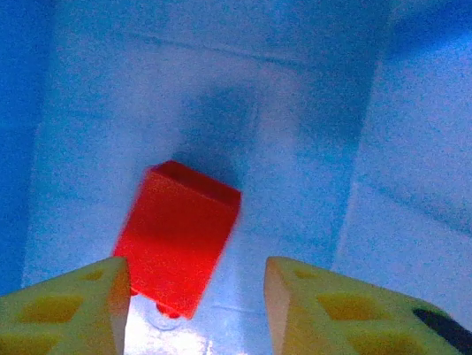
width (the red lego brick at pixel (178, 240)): 3 centimeters
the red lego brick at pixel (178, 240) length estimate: 5 centimeters
